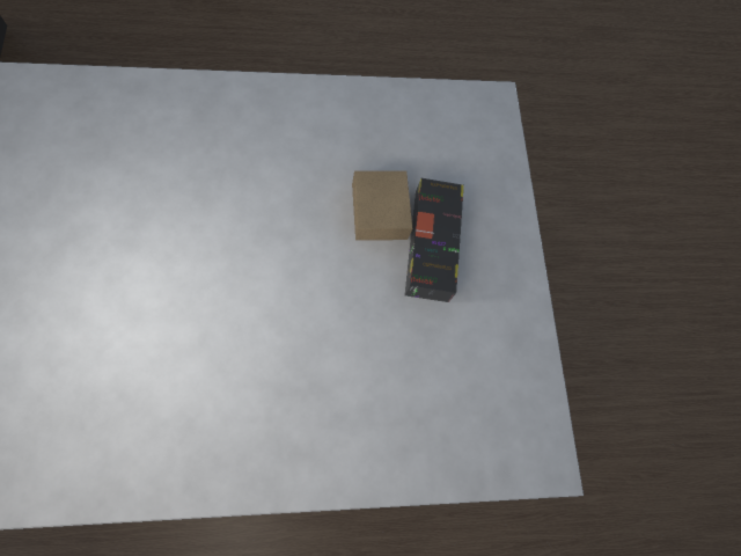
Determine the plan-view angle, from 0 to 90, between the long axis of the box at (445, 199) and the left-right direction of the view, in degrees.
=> 83
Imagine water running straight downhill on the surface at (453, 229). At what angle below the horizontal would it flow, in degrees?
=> 0
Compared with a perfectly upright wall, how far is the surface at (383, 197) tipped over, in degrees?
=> 90
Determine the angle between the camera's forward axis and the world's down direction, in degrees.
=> 21
